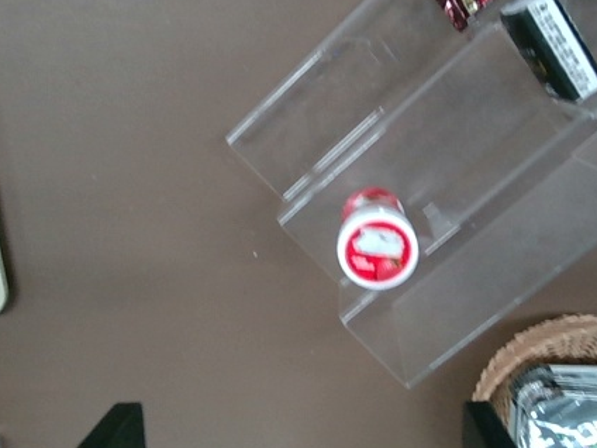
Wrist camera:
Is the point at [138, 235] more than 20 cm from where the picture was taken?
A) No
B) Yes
B
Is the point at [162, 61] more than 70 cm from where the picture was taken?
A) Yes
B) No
B
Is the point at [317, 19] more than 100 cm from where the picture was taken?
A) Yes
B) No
B
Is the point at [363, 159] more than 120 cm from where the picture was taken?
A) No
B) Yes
A
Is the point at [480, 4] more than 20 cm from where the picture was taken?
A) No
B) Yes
B
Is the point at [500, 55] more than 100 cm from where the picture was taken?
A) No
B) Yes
A
